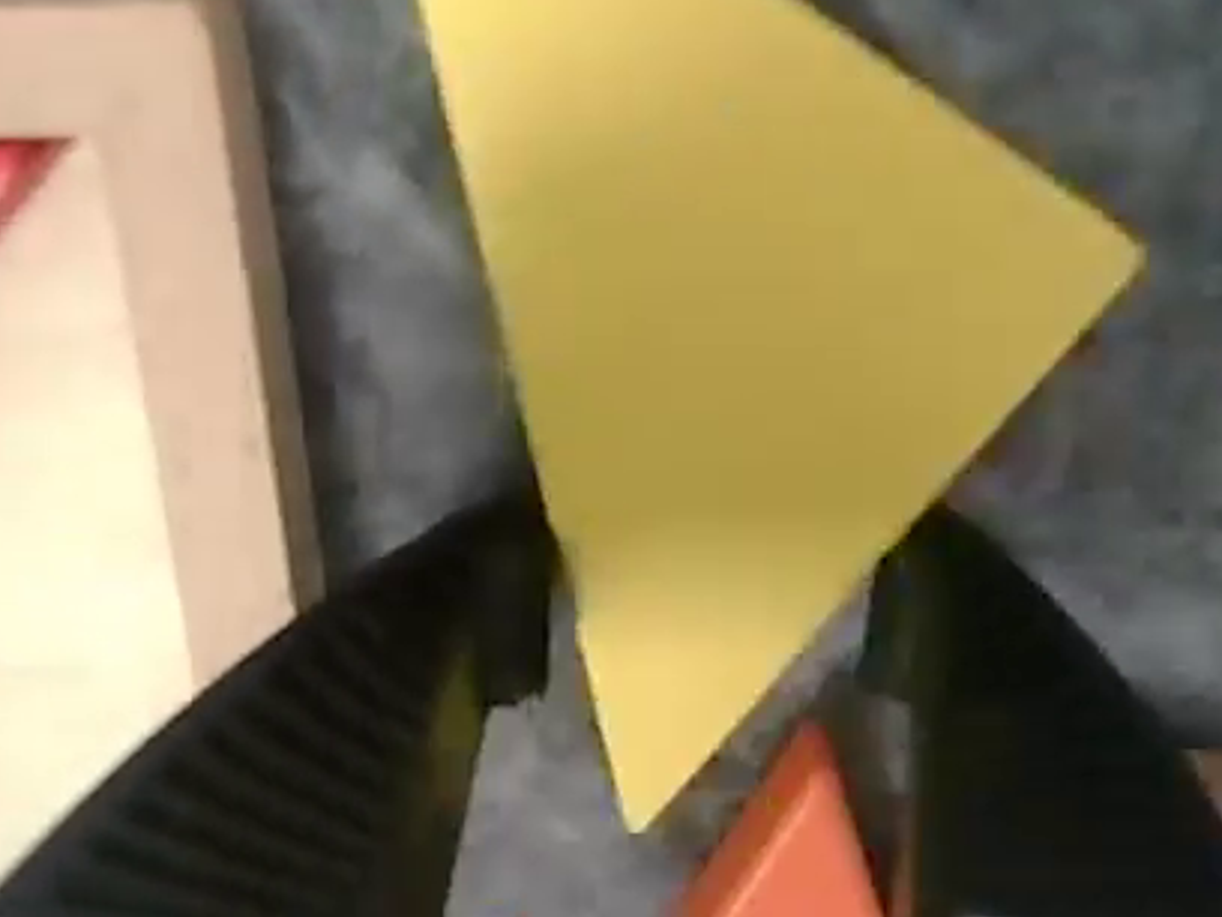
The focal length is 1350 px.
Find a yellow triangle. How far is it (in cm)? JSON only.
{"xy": [786, 286], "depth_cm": 10.0}
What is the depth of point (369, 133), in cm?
10.5
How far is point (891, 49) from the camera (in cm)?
10.1
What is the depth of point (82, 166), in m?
0.104
